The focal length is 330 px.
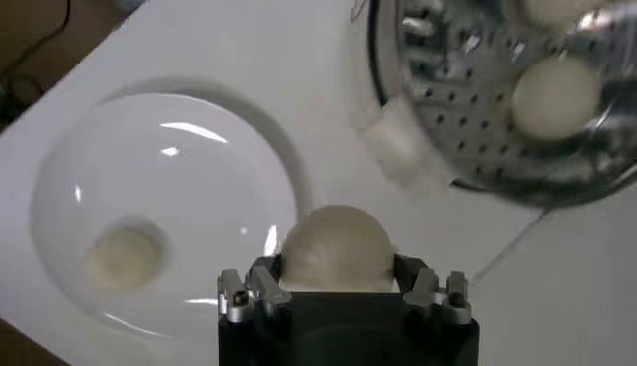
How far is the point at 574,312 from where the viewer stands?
22.27 inches

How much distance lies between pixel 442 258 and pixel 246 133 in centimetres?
34.4

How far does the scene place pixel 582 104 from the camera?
0.297 m

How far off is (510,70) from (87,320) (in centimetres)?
58.8

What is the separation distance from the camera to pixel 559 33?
32.8cm

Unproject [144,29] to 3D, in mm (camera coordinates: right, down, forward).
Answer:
(-212, -189, 392)

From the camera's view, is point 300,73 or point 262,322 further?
point 300,73

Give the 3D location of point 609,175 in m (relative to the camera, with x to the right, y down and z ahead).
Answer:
(0.250, -0.010, 0.284)

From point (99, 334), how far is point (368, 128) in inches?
17.76

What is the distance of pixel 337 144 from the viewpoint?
1.491 ft

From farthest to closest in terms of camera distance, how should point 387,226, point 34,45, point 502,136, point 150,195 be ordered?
point 34,45
point 387,226
point 150,195
point 502,136

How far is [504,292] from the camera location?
53.5cm

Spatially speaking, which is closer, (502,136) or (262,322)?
(262,322)

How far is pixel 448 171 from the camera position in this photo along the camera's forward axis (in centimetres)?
27.1

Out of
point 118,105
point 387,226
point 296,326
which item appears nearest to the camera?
point 296,326

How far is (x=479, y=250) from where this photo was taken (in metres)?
0.516

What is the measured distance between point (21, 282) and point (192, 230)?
8.53 inches

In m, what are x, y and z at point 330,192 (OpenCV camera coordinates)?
(0.012, 0.008, 0.463)

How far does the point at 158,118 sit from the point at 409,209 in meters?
0.358

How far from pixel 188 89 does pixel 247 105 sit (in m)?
0.074

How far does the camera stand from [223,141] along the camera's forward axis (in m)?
0.418

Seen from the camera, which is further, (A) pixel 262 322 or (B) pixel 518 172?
(B) pixel 518 172

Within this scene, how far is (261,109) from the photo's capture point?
43.1 centimetres
